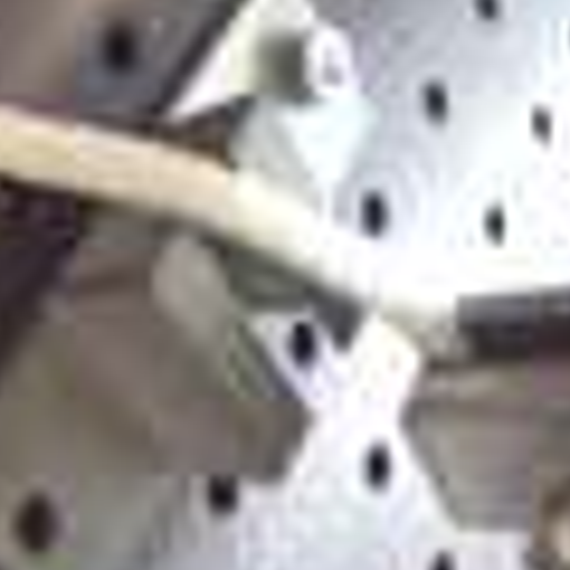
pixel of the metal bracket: (147,394)
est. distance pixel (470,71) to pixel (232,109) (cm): 8.3
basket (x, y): No basket in view
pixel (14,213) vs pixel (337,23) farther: pixel (337,23)
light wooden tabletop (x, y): Not in frame
